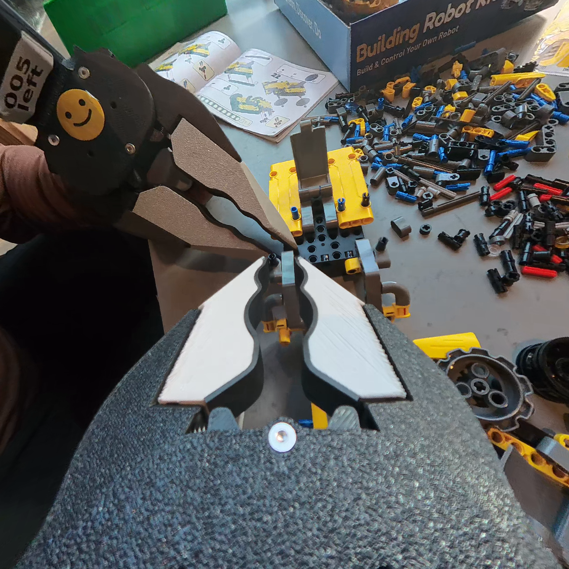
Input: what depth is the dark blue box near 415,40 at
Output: Approx. 23.9 centimetres
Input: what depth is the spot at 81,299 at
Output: Approx. 33.4 centimetres
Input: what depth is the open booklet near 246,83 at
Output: Approx. 31.4 centimetres
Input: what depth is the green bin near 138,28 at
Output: Approx. 40.7 centimetres
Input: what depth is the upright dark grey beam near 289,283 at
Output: Approx. 13.4 centimetres
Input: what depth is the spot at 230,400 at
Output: Approx. 6.6 centimetres
